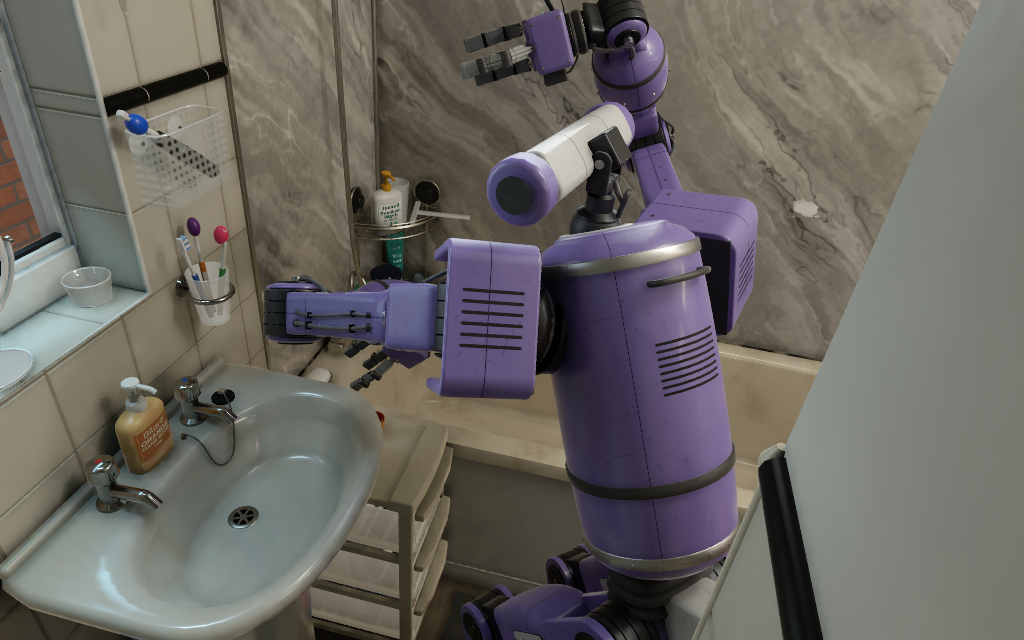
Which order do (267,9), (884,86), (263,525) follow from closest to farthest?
(263,525), (267,9), (884,86)

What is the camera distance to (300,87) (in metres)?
1.441

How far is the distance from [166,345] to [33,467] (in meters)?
0.295

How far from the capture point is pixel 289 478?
4.040 ft

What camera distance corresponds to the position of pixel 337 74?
1.498 m

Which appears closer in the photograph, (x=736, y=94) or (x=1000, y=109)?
(x=1000, y=109)

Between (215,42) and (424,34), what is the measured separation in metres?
0.726

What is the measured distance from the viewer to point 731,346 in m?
2.014

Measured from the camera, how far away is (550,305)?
2.599ft

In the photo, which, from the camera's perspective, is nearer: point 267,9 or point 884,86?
point 267,9

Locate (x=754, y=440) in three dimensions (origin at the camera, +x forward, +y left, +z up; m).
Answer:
(2.099, -0.793, -0.394)

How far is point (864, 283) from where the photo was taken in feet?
1.137

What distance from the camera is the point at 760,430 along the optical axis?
207.8cm

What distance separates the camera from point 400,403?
2074 millimetres

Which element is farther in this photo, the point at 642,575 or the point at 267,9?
the point at 267,9

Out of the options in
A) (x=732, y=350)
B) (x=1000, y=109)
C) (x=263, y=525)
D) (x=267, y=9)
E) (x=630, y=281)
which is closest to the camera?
(x=1000, y=109)

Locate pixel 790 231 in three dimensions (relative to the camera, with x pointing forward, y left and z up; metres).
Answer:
(1.805, -0.783, 0.249)

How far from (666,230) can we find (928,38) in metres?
1.204

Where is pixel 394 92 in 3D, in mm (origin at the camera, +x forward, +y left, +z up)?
(1837, 336, 651)

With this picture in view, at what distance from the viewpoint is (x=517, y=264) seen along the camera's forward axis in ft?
2.401

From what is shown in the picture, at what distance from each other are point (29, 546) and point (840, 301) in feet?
6.395

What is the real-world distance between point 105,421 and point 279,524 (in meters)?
0.332

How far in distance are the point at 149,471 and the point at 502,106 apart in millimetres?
1256
